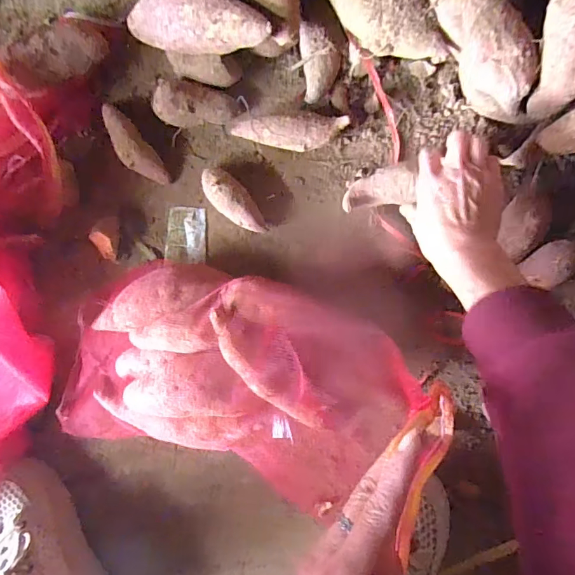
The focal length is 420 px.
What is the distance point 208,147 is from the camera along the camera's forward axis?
1.674ft

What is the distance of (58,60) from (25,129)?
0.089m

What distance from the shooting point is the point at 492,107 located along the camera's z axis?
17.73 inches

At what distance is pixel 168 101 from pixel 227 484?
44.0 centimetres

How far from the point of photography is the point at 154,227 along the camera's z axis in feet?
1.679

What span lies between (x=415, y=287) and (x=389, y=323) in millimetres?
48

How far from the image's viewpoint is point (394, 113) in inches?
19.08

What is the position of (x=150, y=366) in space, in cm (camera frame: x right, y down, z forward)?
(-14.7, 8.4, 44.1)

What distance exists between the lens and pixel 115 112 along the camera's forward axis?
0.502 meters

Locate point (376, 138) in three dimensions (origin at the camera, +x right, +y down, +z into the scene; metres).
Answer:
(0.099, -0.165, 0.487)

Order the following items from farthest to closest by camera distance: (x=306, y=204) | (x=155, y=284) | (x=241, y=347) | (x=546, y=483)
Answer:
(x=306, y=204), (x=155, y=284), (x=241, y=347), (x=546, y=483)

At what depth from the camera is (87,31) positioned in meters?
0.484

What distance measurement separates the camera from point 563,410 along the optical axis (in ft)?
0.719

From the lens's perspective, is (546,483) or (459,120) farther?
(459,120)

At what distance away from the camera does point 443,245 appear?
14.07 inches

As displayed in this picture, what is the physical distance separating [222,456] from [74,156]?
1.324 feet

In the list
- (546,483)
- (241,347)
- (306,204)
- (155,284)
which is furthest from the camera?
(306,204)

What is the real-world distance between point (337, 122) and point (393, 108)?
0.072 m

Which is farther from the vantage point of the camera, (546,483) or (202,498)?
(202,498)

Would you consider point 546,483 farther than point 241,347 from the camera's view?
No

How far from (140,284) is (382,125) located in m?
0.321

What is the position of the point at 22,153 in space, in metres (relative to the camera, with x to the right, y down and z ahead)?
(-0.330, -0.166, 0.519)

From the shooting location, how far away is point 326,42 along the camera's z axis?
0.454 m
